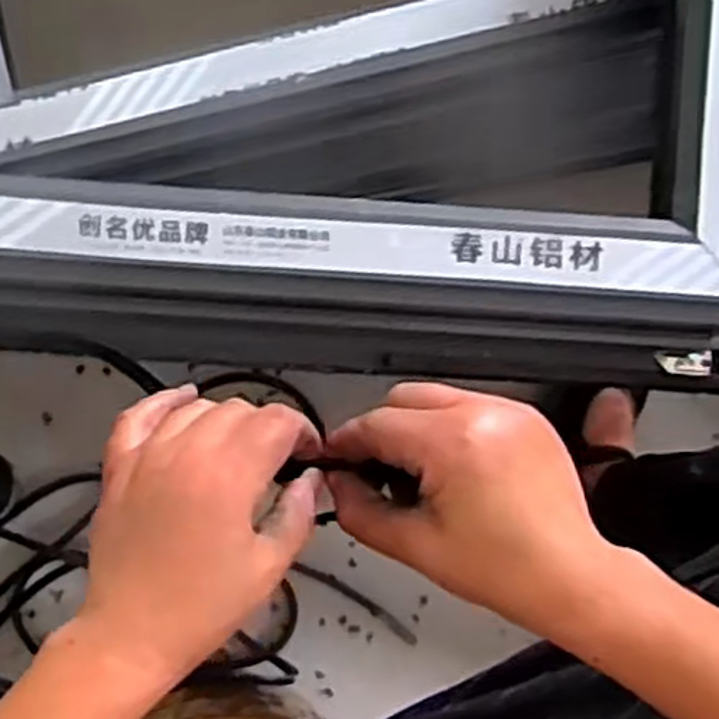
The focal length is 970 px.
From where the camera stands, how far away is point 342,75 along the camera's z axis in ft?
1.884

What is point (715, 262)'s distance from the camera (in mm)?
509

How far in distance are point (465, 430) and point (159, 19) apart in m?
0.786

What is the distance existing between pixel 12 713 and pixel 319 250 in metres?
0.253

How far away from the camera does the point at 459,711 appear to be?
47.4 cm

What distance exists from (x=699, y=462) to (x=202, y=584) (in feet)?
1.347

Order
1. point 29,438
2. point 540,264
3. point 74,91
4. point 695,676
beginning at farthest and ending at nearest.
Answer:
point 29,438, point 74,91, point 540,264, point 695,676

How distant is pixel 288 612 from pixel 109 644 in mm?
557

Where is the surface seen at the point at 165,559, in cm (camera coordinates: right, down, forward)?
(-7.6, 7.8, 36.9)

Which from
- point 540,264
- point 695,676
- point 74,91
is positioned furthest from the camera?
point 74,91

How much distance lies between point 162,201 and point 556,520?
231 mm

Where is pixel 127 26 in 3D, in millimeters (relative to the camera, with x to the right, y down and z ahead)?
(-240, -335, 1029)

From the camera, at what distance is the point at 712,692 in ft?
1.254

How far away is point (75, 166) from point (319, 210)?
0.155 meters

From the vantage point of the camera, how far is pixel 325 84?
57.3 cm

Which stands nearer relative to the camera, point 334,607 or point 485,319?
point 485,319

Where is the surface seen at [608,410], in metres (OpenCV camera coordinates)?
(0.209, 0.048, 0.876)

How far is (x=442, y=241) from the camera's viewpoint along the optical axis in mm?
486

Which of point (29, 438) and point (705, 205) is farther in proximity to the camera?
point (29, 438)

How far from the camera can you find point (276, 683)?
2.741 ft

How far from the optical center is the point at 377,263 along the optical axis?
0.483 metres

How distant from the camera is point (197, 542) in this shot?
0.373 m

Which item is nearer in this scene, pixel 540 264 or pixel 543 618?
pixel 543 618
